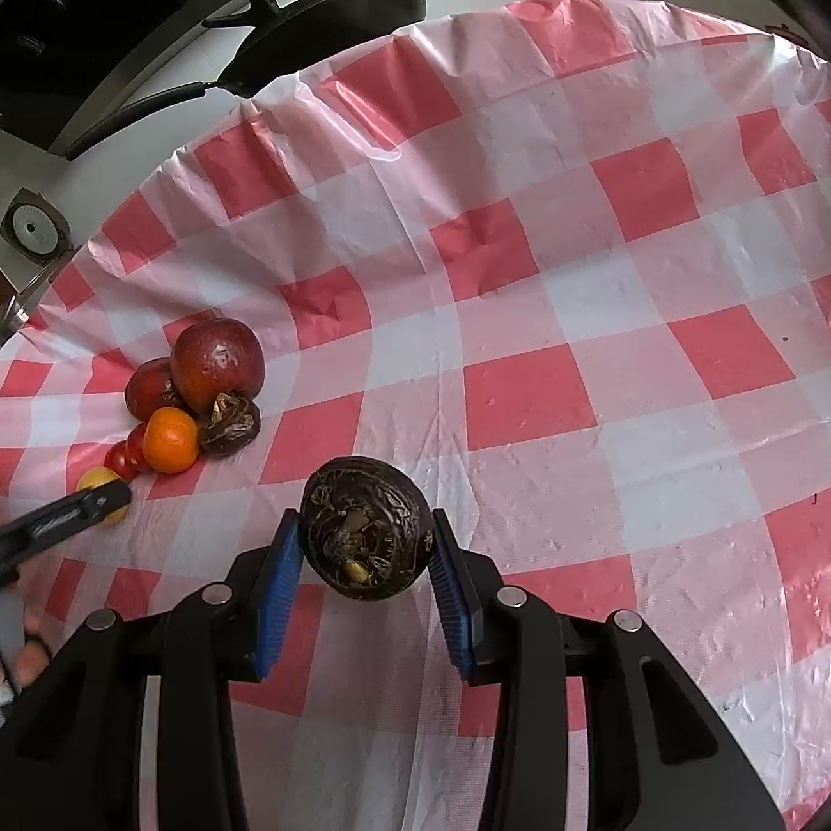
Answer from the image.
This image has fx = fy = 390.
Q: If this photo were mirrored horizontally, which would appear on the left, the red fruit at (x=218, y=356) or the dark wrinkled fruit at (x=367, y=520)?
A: the dark wrinkled fruit
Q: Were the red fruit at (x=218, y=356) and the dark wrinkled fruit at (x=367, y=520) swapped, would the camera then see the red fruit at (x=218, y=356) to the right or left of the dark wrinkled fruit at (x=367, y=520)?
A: right
